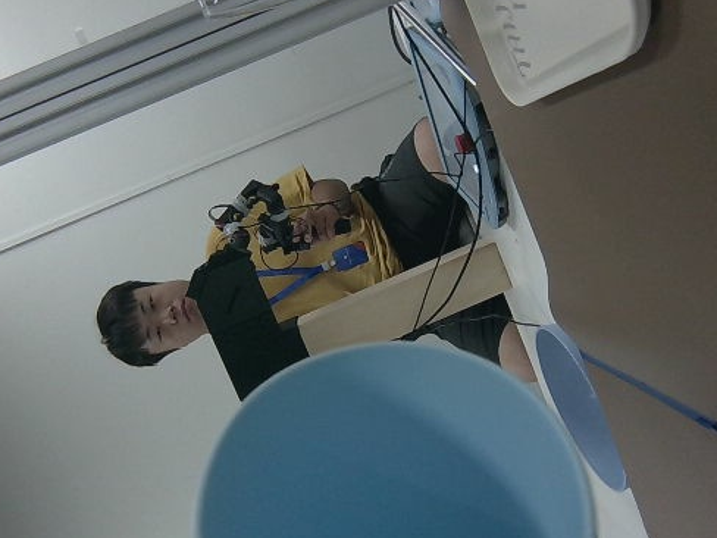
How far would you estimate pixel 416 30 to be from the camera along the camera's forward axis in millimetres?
1057

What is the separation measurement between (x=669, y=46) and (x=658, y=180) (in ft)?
0.278

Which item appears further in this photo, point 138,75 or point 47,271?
point 47,271

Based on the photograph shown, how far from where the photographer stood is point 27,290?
2.485 m

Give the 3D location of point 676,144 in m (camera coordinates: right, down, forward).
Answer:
(0.164, -0.064, 0.353)

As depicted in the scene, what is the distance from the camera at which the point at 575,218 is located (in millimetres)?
530

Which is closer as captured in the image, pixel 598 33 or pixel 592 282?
pixel 598 33

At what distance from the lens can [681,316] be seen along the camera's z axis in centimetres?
42.7

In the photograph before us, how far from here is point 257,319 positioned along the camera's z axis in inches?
48.65

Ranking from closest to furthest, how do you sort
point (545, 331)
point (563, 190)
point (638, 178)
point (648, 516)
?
point (638, 178) → point (563, 190) → point (648, 516) → point (545, 331)

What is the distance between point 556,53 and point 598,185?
0.307ft

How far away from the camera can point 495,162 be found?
1.010 metres

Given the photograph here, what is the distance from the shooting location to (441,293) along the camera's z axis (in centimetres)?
125.1

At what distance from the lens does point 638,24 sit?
0.319m

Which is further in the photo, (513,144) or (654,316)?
(513,144)

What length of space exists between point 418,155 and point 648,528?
0.862 metres

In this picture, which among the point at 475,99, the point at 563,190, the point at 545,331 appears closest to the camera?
the point at 563,190

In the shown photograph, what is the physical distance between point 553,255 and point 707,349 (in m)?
0.218

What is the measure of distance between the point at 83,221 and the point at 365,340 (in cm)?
161.5

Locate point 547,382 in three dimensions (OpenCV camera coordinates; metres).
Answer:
(0.240, 0.145, 0.870)

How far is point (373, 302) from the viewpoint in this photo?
1.253 meters

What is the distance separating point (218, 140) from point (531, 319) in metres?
1.600

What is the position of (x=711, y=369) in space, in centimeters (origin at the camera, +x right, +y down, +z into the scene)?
(21.6, 6.1, 41.8)
